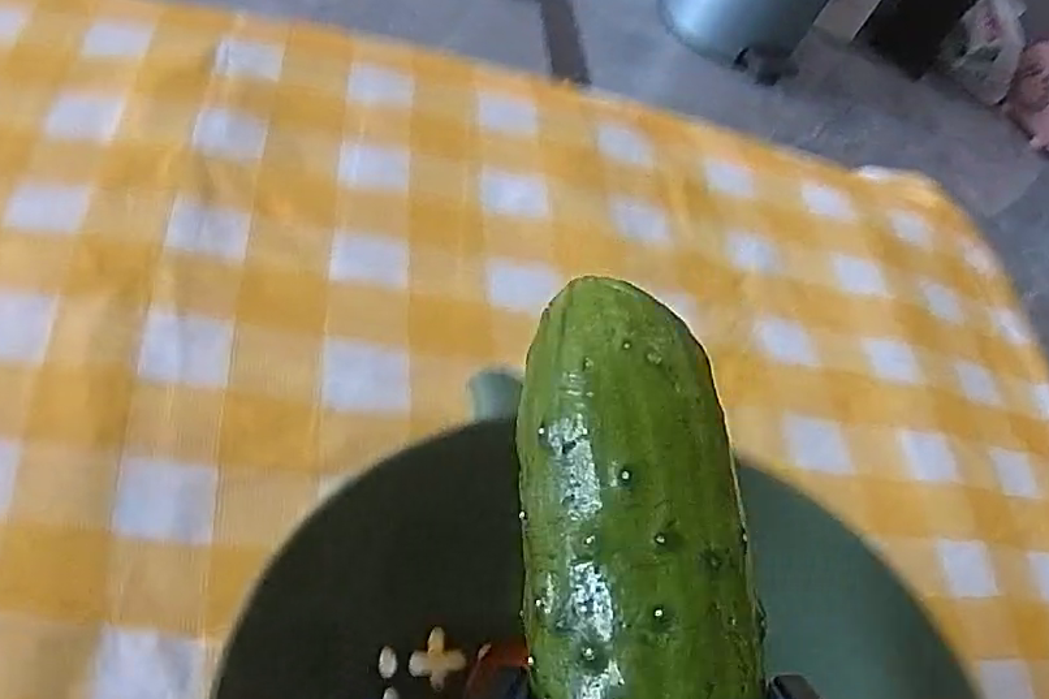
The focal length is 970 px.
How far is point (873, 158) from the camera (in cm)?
152.7
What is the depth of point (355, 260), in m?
0.34
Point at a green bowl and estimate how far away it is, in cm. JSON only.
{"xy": [344, 559], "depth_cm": 19.9}
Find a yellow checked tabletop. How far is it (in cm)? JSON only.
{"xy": [5, 245], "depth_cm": 26.7}
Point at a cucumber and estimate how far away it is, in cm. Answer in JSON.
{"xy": [637, 585], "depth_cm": 13.0}
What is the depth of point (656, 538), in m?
0.13
